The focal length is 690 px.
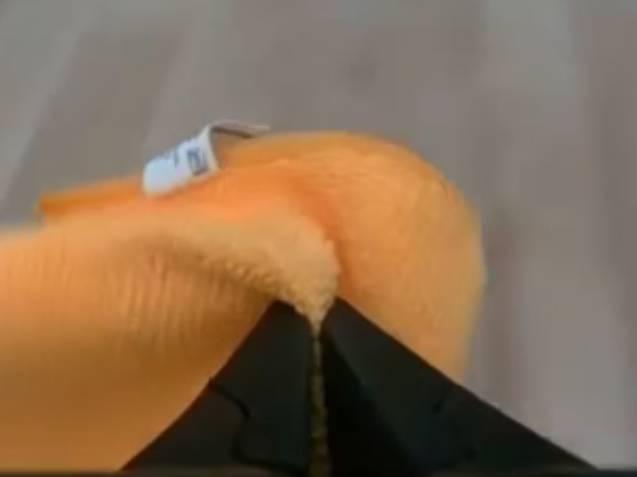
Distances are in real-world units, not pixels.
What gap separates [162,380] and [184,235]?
2.6 centimetres

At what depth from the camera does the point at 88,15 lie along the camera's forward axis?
32.1cm

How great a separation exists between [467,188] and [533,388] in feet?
0.273

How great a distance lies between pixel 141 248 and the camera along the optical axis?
0.119 meters

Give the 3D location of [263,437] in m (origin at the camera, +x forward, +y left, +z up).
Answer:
(0.063, 0.005, -0.018)

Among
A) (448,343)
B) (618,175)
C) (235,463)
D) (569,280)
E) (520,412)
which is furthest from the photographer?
(618,175)

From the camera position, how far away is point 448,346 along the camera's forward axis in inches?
4.75

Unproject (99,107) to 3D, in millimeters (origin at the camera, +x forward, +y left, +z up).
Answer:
(289, 95, 57)

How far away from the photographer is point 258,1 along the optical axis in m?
0.336

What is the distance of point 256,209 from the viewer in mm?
122

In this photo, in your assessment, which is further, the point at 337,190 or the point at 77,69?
the point at 77,69

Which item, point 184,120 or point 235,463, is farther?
point 184,120

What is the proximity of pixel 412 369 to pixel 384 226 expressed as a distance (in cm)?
4.3

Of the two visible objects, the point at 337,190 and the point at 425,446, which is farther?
the point at 337,190

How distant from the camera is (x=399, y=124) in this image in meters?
0.298

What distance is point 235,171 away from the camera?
0.135 m

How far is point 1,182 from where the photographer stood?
0.263m

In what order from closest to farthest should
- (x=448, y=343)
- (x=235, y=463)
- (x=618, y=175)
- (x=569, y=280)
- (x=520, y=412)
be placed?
(x=235, y=463) → (x=448, y=343) → (x=520, y=412) → (x=569, y=280) → (x=618, y=175)

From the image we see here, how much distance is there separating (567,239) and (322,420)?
8.01 inches

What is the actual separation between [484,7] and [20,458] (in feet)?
0.984

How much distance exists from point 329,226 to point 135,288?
1.37 inches

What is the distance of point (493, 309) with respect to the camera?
0.829 ft

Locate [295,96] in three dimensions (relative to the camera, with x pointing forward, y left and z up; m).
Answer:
(0.302, 0.011, 0.062)
